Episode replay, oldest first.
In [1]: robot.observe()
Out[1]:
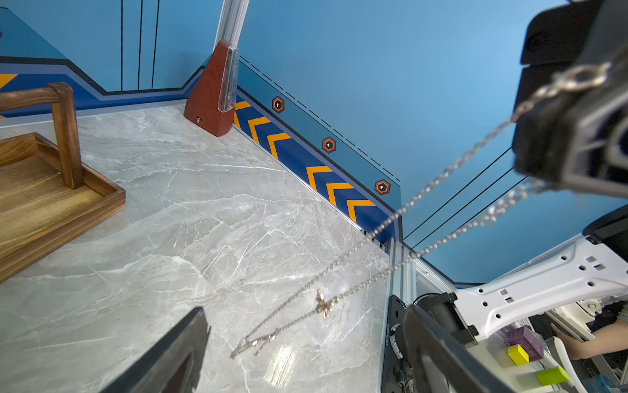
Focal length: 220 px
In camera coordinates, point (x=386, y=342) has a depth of 42cm.
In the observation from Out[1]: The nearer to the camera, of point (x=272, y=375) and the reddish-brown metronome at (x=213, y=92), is point (x=272, y=375).
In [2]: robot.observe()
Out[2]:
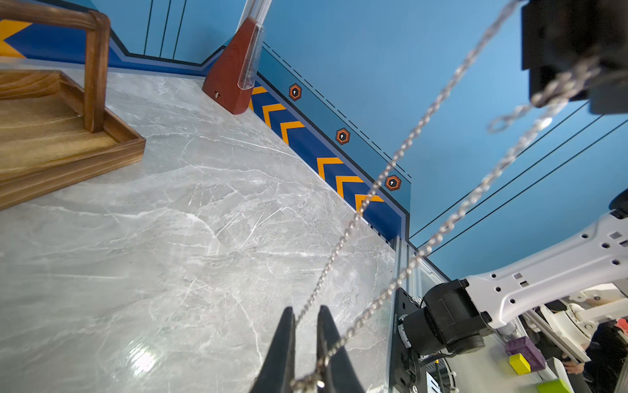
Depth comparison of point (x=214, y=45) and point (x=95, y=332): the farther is point (x=214, y=45).
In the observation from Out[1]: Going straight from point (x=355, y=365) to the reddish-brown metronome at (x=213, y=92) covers 61cm.
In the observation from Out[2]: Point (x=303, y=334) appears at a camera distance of 31cm.
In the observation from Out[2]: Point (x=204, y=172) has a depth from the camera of 40cm.
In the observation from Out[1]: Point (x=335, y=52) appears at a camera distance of 56cm.
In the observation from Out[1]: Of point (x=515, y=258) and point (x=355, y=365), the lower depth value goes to point (x=355, y=365).
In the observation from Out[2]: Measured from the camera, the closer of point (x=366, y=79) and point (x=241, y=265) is point (x=241, y=265).
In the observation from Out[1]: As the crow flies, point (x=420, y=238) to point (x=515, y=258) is 23cm.
